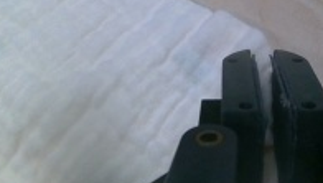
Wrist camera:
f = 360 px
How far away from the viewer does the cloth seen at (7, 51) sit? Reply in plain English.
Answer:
Roughly 150 millimetres.
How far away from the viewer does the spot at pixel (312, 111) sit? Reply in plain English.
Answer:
Roughly 70 millimetres.
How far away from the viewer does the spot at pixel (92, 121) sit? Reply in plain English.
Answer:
Roughly 111 millimetres.
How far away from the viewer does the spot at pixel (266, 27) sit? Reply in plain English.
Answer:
Roughly 120 millimetres.
